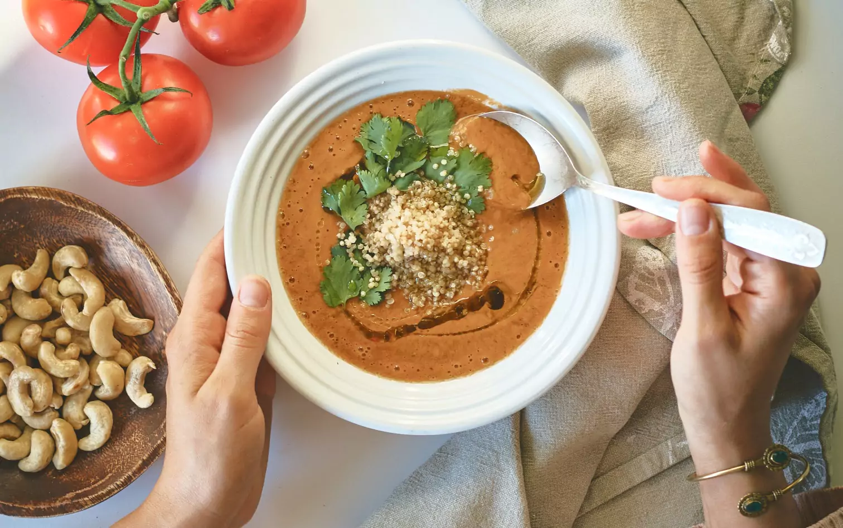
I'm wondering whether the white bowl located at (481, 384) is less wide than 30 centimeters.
yep
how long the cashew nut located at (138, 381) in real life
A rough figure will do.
3 centimeters
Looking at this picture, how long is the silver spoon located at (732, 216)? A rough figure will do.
16 centimeters
